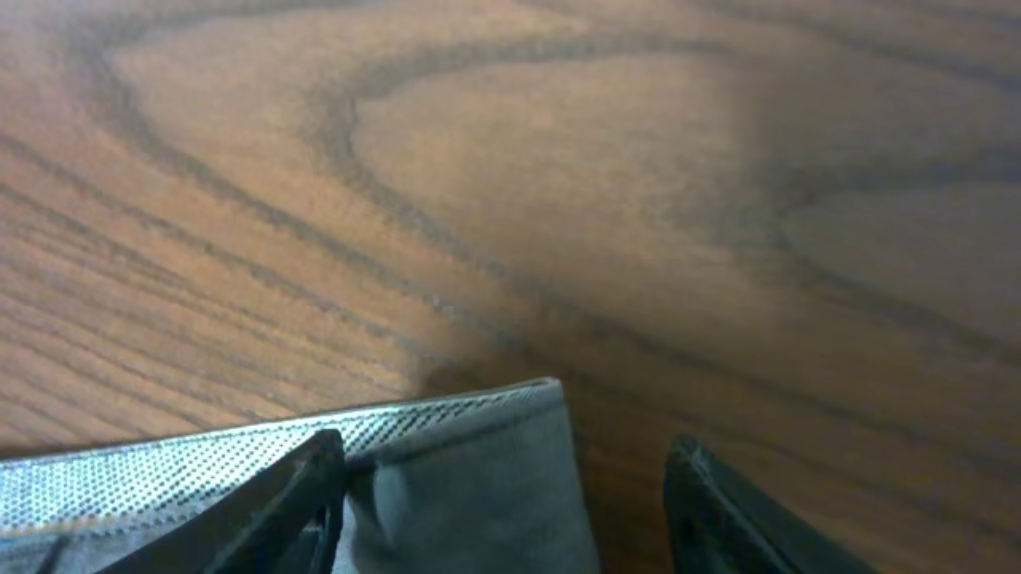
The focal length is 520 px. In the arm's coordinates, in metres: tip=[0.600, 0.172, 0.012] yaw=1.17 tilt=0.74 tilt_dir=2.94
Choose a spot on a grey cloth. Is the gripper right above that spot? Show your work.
Grey cloth: at (463, 503)
Going straight down, the gripper lands at: (512, 471)
Gap right in the image ≈ -0.010 m
Gap up in the image ≈ -0.005 m
Image right, in the arm's axes = (cos(yaw), sin(yaw)) = (cos(1.17), sin(1.17)) = (0.390, 0.921)
Image up, in the arm's axes = (-sin(yaw), cos(yaw)) = (-0.921, 0.390)
Move = gap right × image right + gap up × image up = -0.010 × (0.390, 0.921) + (-0.005) × (-0.921, 0.390) = (0.001, -0.011) m
Target = tip + move = (0.600, 0.172) + (0.001, -0.011) = (0.601, 0.161) m
Length of the move = √(0.001² + (-0.011)²) = 0.011 m
Lined up (within 0.02 m)? 0.011 < 0.02, so yes
